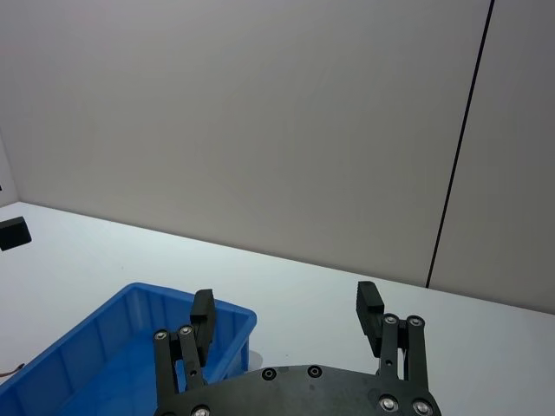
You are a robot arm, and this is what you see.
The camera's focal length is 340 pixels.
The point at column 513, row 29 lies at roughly 415 mm from the camera.
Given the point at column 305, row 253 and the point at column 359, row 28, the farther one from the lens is the point at column 305, row 253.
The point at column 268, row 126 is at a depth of 577 mm.
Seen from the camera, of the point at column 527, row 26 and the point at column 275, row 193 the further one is the point at column 275, row 193.
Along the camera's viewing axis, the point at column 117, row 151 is 705 mm out.
